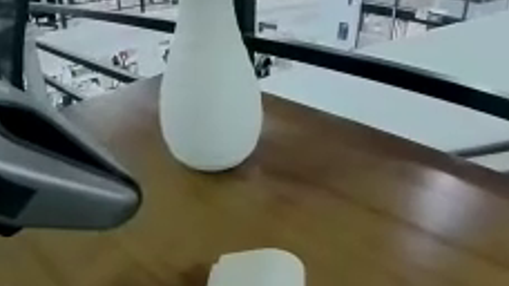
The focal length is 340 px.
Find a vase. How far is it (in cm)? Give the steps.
Location: (213, 86)
Edges: (166, 61), (251, 61)
Size in pixels = 251 - 166 = 85 px
Real size ≈ 7.7 cm
Distance from the camera = focal length · real size / size in pixels = 340 · 7.7 / 85 = 30.8 cm
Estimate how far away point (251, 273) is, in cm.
19.7
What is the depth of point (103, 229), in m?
0.165
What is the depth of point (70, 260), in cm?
22.8
